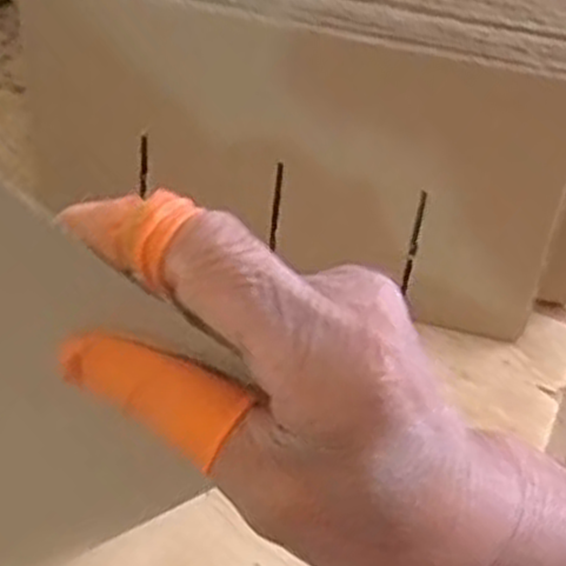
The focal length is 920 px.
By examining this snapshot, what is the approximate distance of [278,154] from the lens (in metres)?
0.521

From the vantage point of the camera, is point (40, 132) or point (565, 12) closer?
point (565, 12)

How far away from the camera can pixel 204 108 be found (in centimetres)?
51.8

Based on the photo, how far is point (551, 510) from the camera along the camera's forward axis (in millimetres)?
249

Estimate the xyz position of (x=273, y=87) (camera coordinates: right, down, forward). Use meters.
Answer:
(-0.005, -0.104, 0.492)

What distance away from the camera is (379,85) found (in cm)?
47.4

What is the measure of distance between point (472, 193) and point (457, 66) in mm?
80

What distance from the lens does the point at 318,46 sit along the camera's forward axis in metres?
0.469

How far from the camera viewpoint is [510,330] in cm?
56.1

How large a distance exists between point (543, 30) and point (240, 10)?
158mm

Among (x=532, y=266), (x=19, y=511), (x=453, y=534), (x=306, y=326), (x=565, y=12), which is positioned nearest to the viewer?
(x=306, y=326)

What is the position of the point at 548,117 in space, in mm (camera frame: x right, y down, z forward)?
(137, -86, 470)

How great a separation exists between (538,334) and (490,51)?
19.1 cm

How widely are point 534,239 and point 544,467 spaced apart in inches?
11.18

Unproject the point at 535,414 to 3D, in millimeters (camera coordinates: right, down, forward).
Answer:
(149, 78, 538)

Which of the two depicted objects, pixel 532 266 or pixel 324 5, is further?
pixel 532 266

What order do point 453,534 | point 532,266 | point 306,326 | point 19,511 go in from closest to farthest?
point 306,326, point 453,534, point 19,511, point 532,266

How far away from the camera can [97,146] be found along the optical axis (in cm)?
55.1

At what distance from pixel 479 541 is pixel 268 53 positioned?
31.2 centimetres

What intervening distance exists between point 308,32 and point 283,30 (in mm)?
13

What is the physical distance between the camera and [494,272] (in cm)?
54.0

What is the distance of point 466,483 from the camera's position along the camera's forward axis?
9.24 inches

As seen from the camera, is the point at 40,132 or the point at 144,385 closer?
the point at 144,385
